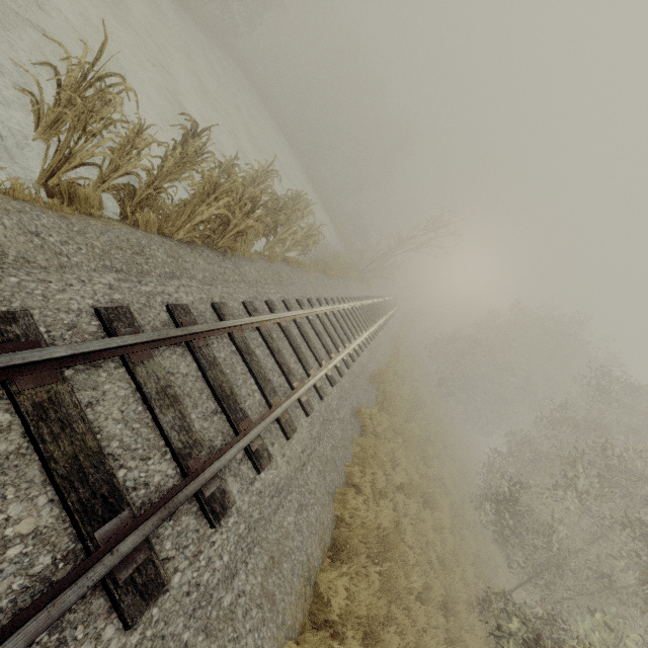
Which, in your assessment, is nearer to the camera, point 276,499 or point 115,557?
point 115,557

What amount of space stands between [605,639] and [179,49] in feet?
84.3

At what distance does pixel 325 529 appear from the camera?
519 cm

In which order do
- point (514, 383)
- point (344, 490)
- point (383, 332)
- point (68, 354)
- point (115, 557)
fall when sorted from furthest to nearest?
point (514, 383), point (383, 332), point (344, 490), point (68, 354), point (115, 557)

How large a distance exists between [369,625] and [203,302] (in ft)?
19.7

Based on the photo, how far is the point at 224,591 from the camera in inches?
122

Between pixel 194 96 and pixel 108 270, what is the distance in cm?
1466

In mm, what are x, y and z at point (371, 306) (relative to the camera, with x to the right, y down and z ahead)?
(3245, -1221, 22328)

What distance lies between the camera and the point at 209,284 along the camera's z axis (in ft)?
18.6

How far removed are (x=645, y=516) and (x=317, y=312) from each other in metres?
11.9

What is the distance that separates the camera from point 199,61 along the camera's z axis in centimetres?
1978

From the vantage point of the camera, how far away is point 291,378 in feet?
20.3

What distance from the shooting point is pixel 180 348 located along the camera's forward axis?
4109 millimetres

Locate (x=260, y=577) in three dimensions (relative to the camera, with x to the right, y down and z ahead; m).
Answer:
(-0.69, 2.77, 3.54)

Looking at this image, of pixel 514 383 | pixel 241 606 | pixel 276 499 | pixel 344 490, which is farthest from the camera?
pixel 514 383

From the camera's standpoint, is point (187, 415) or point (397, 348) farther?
point (397, 348)

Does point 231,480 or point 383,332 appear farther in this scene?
point 383,332

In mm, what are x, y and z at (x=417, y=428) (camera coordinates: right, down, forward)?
(4277, 4786, 14797)

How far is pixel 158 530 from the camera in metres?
2.74
